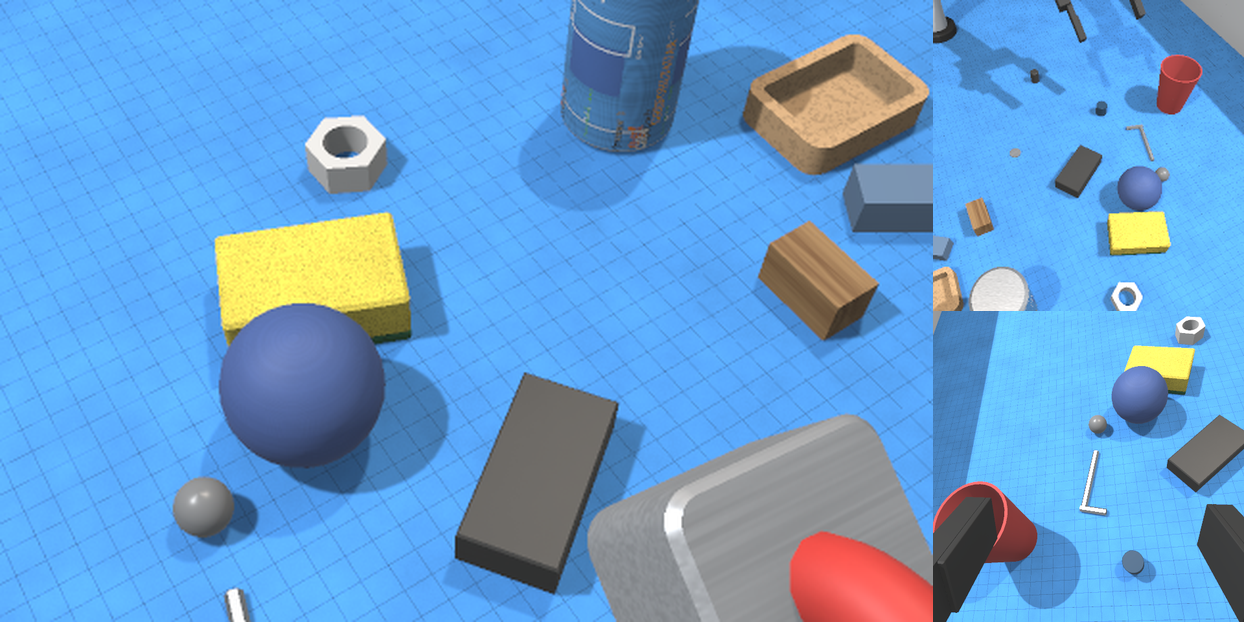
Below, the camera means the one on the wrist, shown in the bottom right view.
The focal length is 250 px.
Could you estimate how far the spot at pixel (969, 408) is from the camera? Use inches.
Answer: 17.8
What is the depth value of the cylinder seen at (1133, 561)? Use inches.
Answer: 10.3
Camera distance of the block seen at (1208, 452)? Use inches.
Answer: 11.6
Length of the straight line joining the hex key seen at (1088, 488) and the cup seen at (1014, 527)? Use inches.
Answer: 4.5
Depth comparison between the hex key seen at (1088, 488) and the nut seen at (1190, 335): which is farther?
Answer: nut
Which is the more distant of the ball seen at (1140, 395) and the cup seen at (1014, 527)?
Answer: ball
